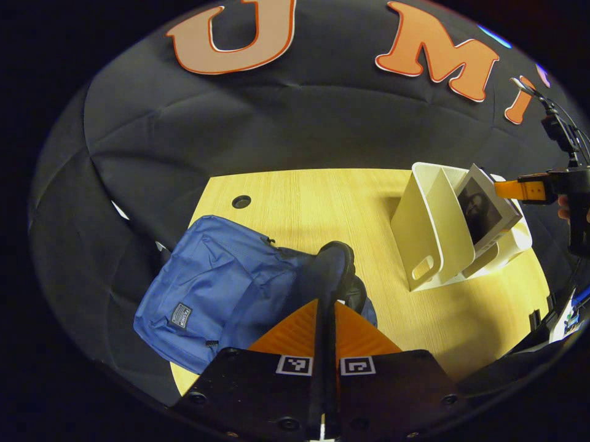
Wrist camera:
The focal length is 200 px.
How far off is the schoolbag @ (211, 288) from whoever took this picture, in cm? 29.3 cm
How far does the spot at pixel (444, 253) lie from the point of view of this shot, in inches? 13.3 in
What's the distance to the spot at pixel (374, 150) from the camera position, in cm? 53.8 cm
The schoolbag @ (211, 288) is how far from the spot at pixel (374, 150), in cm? 59.4 cm
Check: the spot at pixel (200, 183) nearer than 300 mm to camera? no
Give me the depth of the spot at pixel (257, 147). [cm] 53.3 cm
